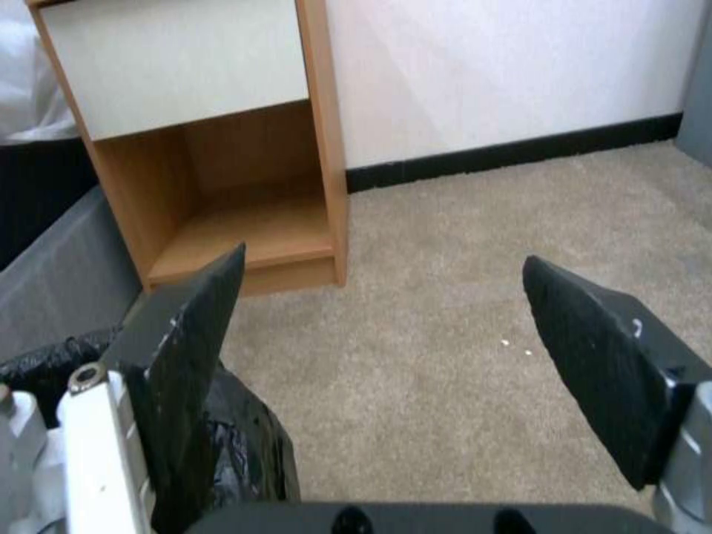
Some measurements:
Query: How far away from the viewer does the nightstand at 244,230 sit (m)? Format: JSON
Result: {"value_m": 0.782}
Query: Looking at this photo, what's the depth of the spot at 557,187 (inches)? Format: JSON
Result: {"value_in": 33.5}
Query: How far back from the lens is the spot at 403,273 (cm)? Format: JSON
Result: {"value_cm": 71.7}
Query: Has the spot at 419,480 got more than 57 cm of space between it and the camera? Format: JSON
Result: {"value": false}
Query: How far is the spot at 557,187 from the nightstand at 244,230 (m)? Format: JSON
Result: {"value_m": 0.726}
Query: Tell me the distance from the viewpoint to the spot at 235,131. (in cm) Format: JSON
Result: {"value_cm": 91.3}
